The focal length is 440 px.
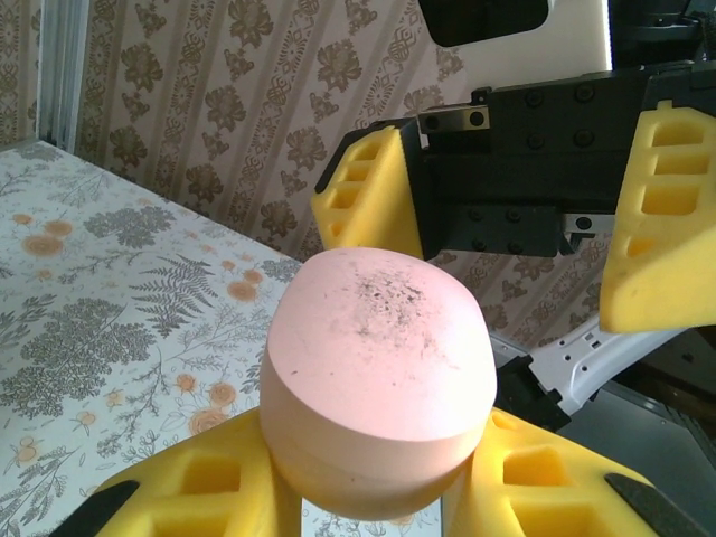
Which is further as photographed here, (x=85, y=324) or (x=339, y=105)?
(x=339, y=105)

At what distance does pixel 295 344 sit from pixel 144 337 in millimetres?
467

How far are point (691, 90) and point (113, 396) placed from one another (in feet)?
1.516

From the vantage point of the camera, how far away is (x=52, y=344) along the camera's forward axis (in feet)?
1.375

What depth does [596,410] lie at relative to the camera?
765mm

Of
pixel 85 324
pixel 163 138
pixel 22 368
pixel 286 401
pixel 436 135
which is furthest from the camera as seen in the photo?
pixel 163 138

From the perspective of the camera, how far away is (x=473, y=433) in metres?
0.065

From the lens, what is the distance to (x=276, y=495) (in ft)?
0.210

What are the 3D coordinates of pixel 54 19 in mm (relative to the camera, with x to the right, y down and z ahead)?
(-451, -366, 633)

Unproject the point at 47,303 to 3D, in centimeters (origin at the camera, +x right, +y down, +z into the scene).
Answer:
(-33.0, 3.6, 45.2)

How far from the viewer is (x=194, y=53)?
65.2cm

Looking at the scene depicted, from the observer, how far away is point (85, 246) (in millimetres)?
541

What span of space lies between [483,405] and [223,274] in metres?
0.585

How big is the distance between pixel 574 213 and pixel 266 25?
59.8cm

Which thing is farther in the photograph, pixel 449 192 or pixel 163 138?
pixel 163 138

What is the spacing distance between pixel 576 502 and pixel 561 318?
31.18 inches

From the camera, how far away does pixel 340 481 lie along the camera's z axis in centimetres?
6.2

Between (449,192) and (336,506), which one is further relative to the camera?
(449,192)

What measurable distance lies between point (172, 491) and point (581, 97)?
15.6 centimetres

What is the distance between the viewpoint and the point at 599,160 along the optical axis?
15.1 centimetres

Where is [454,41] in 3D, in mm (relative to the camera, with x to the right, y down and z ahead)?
(34, -82, 156)

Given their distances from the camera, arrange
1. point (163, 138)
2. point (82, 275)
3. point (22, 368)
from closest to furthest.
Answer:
point (22, 368), point (82, 275), point (163, 138)

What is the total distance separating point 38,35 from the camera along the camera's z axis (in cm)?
63.7
